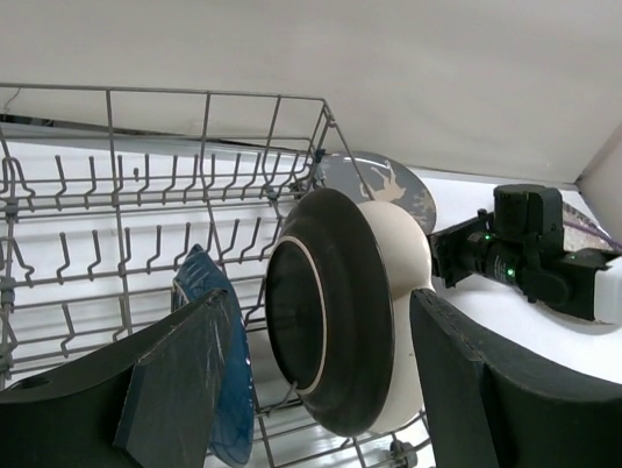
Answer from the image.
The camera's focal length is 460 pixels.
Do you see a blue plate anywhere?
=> yes
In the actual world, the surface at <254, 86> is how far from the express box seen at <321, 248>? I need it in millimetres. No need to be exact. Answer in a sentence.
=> The camera can't see the express box from here.
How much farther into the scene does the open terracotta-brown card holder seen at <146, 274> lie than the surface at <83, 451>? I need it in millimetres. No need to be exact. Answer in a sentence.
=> I can't tell, because I don't see any open terracotta-brown card holder.
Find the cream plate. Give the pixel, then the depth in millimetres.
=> <402, 263>, 357 millimeters
